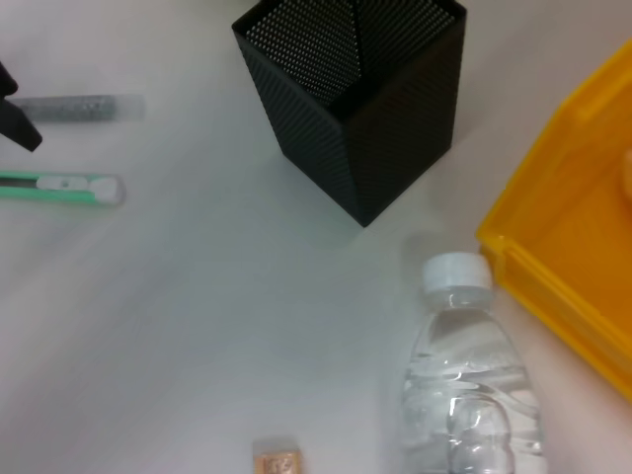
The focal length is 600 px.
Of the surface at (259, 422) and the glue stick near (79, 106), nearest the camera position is the surface at (259, 422).
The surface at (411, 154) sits 30.4 cm from the camera.
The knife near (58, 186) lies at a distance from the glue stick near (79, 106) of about 5.6 cm.
